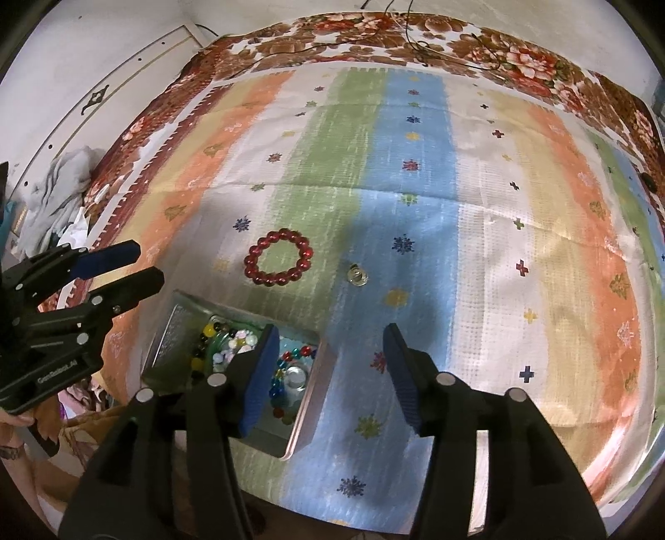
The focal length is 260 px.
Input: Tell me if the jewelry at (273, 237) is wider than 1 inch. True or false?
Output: True.
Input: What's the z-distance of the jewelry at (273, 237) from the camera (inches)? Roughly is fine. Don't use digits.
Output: Eleven inches.
